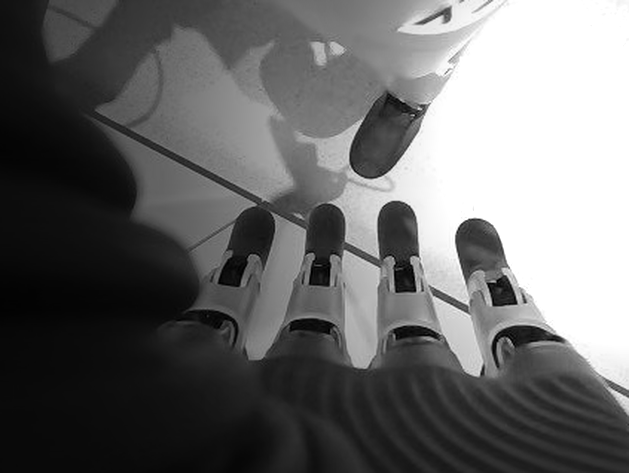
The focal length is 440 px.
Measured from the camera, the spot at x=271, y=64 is 58.2 cm away.
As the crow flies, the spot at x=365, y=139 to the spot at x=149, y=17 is 33.9 cm.
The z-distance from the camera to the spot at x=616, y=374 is 58.9 cm.
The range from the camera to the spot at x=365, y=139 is 56.2 cm.
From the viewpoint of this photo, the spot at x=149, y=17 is 60.1 cm away.
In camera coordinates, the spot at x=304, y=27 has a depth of 56.0 cm.
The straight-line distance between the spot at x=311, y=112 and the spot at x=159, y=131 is 22.2 cm.
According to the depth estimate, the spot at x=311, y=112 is 58.5 cm from the camera.
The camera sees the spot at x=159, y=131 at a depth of 63.4 cm.
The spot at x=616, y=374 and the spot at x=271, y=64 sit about 62.0 cm from each other.
